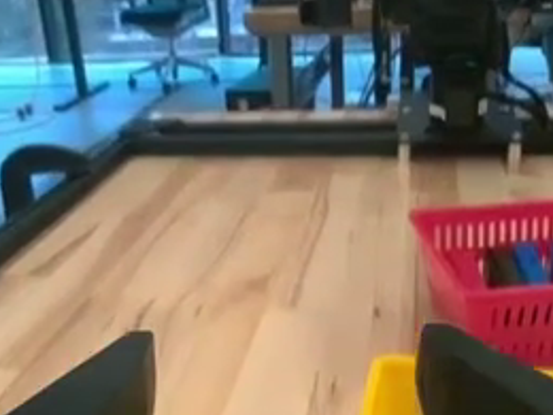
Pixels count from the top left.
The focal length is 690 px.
distance from camera to point (464, 243) (inches) ... 17.9
point (375, 292) distance to camera (inches) ... 18.6
camera range to point (273, 130) (inches) ... 31.7
point (166, 79) depth beyond point (126, 194) (inches) ... 148.3
lens-to-point (269, 379) distance (inches) ... 15.2
point (81, 267) depth (inches) ... 20.9
